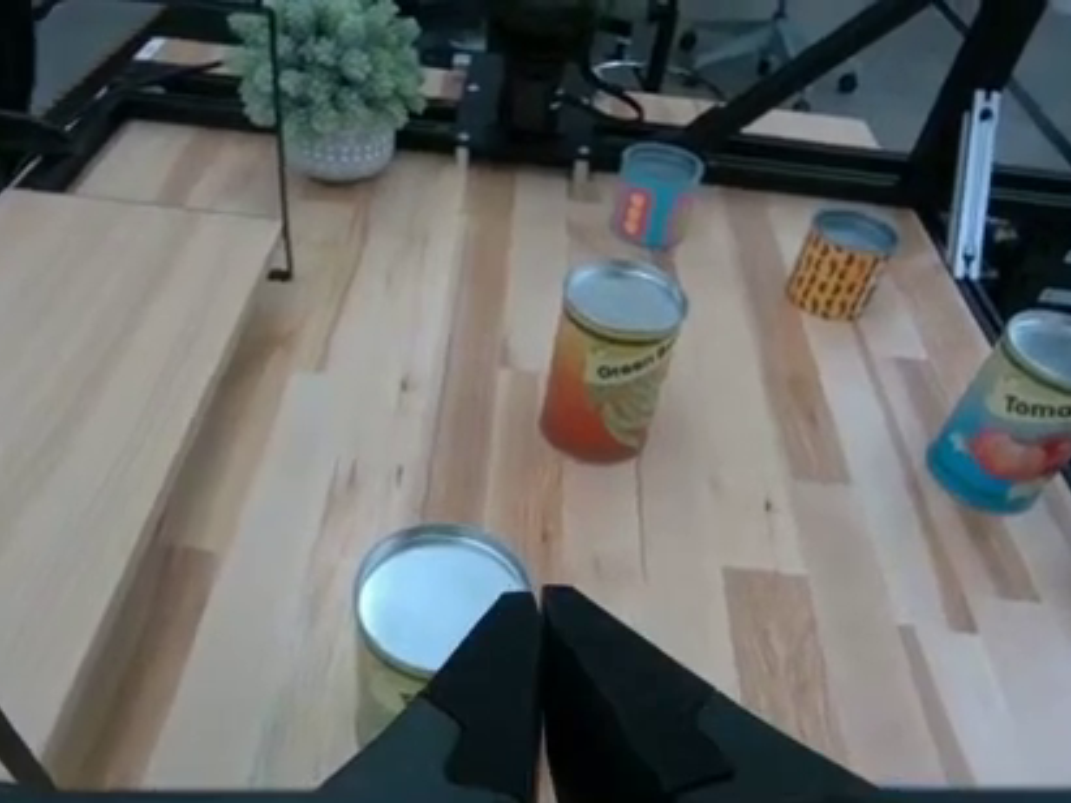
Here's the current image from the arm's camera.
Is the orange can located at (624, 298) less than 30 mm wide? no
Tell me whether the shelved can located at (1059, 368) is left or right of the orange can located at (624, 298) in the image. right
